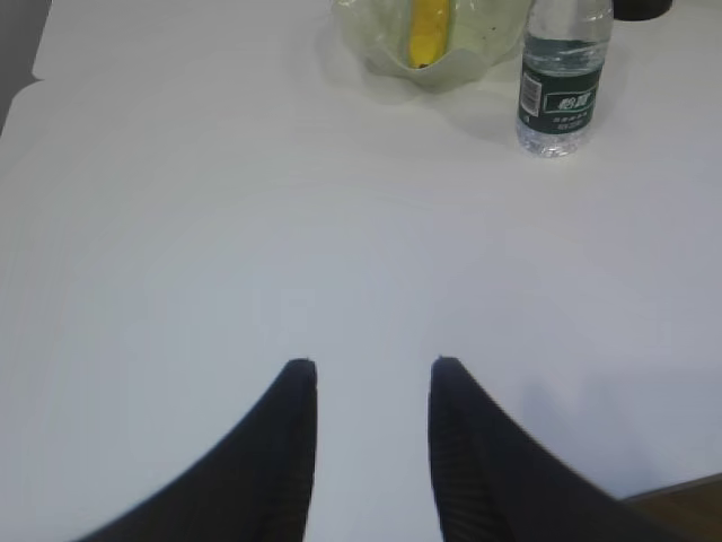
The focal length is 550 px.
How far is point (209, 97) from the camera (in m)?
0.59
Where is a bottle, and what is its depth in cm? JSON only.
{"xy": [560, 80], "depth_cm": 41.5}
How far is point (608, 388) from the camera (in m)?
0.35
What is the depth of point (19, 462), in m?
0.37
